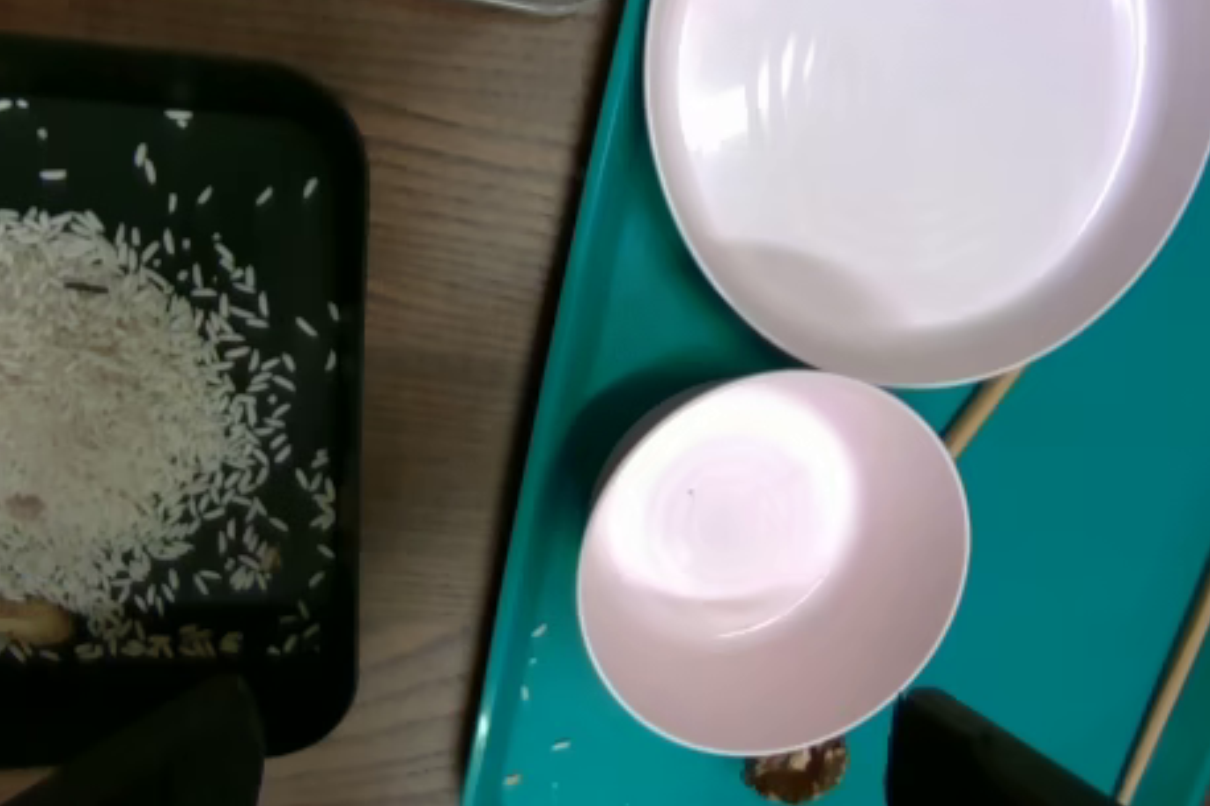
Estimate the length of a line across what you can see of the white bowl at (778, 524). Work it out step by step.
Physical size ≈ 11.7 cm
Edge pixels: (774, 373), (774, 751)
Size in the image = 751 - 373 = 378 px
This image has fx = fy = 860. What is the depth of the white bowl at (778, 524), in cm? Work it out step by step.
Distance from the camera = focal length · physical size / size in the image = 860 · 11.7 / 378 = 26.6 cm
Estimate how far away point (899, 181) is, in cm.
27.1
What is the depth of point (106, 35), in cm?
22.5
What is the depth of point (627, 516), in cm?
27.9
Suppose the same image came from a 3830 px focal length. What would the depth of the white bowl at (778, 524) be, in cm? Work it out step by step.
Distance from the camera = focal length · physical size / size in the image = 3830 · 11.7 / 378 = 118.5 cm
